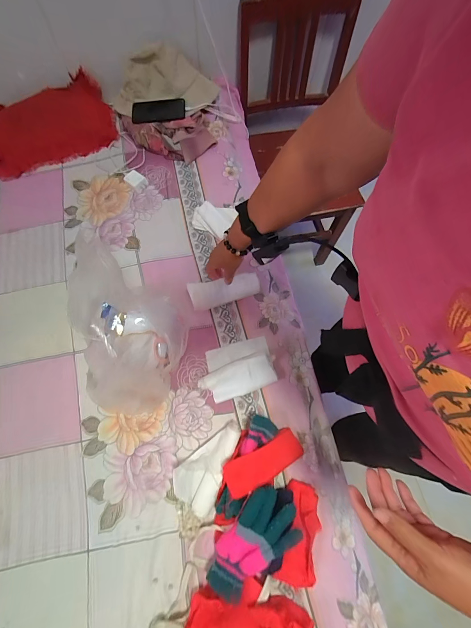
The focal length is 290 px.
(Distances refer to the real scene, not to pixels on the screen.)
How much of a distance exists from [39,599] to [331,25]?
155.8cm

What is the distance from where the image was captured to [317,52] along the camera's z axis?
2.914 feet

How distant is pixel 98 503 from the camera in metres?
0.584

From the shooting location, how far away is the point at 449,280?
0.184 meters

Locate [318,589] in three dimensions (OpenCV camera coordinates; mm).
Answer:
(147, 494, 541)

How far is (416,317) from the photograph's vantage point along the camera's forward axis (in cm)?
20.6

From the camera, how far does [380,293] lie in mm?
237

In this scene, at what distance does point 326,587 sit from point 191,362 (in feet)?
1.588

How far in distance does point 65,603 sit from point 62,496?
176 millimetres

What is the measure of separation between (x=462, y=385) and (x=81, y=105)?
1209 mm

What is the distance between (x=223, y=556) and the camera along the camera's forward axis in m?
0.525

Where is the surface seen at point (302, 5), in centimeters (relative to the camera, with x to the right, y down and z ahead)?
(17.6, -83.5, 76.7)

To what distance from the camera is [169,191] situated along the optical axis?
2.787 ft

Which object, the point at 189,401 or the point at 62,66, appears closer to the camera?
the point at 189,401

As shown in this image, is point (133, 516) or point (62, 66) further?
point (62, 66)

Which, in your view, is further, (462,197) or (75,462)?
(75,462)

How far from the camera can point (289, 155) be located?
1.154ft

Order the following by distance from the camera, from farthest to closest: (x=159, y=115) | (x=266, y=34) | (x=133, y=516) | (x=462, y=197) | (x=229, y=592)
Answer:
(x=159, y=115), (x=266, y=34), (x=133, y=516), (x=229, y=592), (x=462, y=197)

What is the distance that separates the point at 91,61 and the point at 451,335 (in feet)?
3.938

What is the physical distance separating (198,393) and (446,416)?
512 millimetres

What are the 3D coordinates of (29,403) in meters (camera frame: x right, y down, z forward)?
(-0.486, 0.209, 0.653)

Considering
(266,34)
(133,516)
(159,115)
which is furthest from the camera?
(159,115)

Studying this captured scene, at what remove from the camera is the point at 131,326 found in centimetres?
66.1
